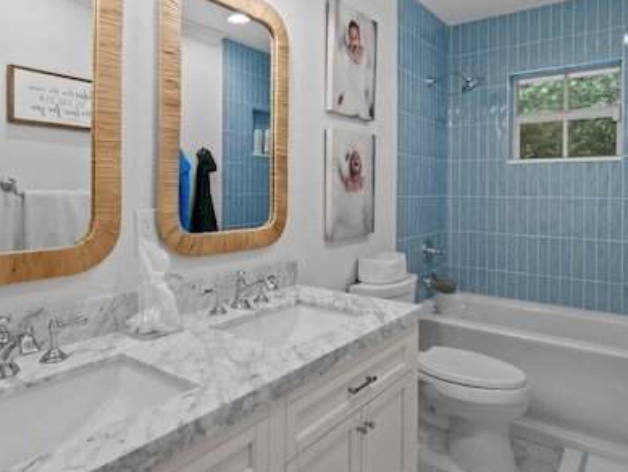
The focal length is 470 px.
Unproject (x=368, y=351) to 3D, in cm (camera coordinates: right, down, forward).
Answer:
(16, 34, 144)

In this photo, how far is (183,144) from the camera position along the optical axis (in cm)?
149

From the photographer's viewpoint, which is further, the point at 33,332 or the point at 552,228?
the point at 552,228

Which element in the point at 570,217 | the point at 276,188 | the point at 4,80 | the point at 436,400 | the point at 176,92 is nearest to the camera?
the point at 4,80

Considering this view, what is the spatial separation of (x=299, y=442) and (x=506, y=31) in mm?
3145

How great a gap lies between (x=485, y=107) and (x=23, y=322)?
3.19 m

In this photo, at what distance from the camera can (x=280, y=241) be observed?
6.38ft

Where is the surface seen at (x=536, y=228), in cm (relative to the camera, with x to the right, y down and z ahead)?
(148, -6, 328)

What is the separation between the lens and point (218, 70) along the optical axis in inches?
63.9

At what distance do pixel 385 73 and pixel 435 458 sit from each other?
2001mm

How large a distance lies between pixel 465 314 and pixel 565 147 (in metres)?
1.29

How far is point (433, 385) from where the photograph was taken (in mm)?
2279

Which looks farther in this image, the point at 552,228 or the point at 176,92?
the point at 552,228

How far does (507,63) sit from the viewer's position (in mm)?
3283

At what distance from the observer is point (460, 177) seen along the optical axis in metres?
3.53

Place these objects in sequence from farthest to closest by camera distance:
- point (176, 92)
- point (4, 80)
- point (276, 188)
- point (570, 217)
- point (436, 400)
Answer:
point (570, 217), point (436, 400), point (276, 188), point (176, 92), point (4, 80)

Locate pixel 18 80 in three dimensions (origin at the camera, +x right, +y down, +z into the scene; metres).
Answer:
(-0.73, -0.38, 1.09)

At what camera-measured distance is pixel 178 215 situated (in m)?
1.48

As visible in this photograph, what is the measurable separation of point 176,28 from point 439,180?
96.7 inches

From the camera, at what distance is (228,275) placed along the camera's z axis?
169cm

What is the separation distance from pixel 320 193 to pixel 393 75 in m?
1.02

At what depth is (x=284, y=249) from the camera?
1979mm

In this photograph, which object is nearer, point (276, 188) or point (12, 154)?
point (12, 154)
